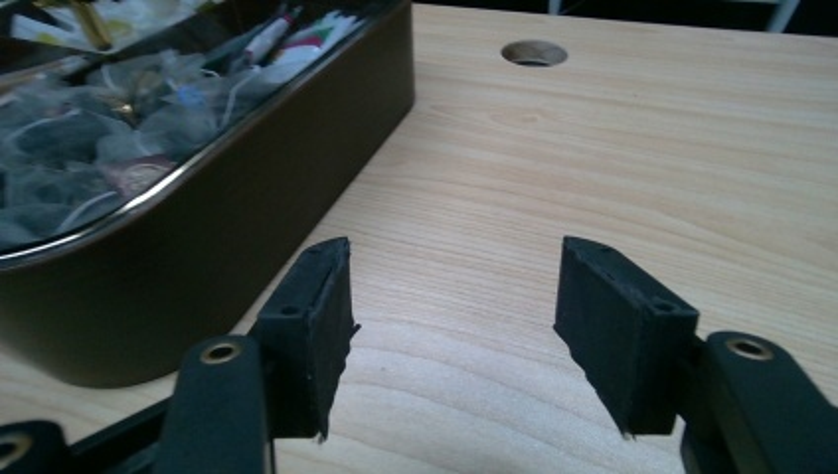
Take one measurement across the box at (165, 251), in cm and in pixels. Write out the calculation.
Physical size ≈ 21.7 cm
Opposite edges: (32, 361), (411, 48)
Apparent size = √((411 − 32)² + (361 − 48)²) = 492 px
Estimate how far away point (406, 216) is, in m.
0.203
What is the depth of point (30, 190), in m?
0.153
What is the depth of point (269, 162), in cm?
15.8
